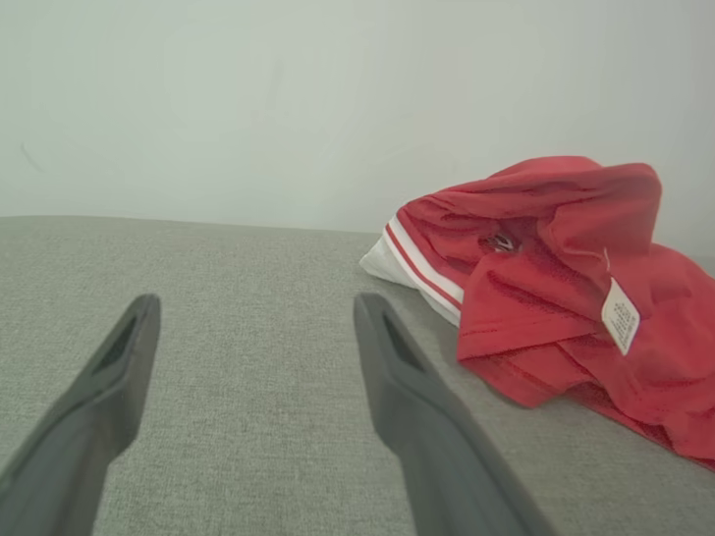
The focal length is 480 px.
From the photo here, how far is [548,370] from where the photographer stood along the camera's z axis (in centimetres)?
27.9

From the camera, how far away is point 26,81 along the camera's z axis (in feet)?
1.683

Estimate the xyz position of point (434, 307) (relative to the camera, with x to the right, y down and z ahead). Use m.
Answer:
(0.053, 0.028, 0.356)

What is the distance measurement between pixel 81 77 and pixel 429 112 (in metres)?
0.427

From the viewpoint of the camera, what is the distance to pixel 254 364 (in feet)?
0.901

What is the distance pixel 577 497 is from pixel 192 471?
182 millimetres

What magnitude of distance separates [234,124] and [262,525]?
49.7cm

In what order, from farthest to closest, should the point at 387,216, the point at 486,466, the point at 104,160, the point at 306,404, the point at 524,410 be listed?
the point at 387,216, the point at 104,160, the point at 524,410, the point at 306,404, the point at 486,466

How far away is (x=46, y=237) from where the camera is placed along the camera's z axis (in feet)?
1.284

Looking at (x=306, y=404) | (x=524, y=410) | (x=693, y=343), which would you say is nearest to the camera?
(x=306, y=404)

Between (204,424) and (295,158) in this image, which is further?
(295,158)

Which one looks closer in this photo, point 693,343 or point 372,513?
point 372,513

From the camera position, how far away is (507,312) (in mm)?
293

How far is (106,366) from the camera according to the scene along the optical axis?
78 millimetres

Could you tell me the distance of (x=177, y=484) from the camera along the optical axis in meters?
0.201

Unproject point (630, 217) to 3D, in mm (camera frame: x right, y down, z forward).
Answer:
(137, -25, 278)

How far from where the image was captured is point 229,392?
25.2 centimetres

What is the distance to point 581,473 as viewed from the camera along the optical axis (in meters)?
0.254

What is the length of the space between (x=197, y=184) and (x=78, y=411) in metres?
0.577

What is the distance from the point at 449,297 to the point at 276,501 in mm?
175

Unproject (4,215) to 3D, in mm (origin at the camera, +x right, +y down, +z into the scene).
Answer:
(-478, -76, 567)

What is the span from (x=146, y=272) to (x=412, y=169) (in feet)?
1.318
